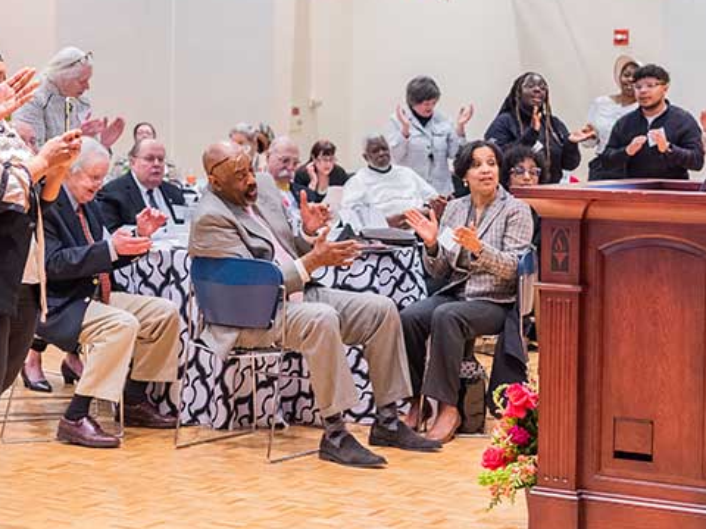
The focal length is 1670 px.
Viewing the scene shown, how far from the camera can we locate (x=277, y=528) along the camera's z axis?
17.2 feet

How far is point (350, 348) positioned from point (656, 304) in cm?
272

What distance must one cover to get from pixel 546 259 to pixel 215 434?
2629 mm

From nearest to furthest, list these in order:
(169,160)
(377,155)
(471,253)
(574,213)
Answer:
(574,213)
(471,253)
(377,155)
(169,160)

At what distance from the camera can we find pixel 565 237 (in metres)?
4.55

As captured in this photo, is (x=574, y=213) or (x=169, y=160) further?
(x=169, y=160)

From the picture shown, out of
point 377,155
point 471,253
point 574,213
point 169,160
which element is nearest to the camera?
point 574,213

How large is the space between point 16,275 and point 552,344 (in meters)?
1.47

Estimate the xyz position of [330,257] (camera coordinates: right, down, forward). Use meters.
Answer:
(-0.08, -0.02, 6.24)

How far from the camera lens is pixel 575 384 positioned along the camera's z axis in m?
4.55

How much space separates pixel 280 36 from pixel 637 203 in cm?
836

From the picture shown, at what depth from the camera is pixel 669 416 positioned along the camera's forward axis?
4457 mm

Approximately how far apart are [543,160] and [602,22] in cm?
422

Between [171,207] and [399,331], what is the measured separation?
228 cm

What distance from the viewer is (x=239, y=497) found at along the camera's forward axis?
5685 millimetres

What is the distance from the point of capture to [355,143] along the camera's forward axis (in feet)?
44.7

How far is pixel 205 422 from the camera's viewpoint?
6989 millimetres

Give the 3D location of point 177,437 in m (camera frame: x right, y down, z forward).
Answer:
(-0.69, 0.68, 6.58)

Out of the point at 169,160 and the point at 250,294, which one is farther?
the point at 169,160

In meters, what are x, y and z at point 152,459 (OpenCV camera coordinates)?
(-0.76, 0.74, 6.34)

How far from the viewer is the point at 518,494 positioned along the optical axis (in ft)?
18.4

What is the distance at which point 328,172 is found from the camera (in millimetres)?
10641
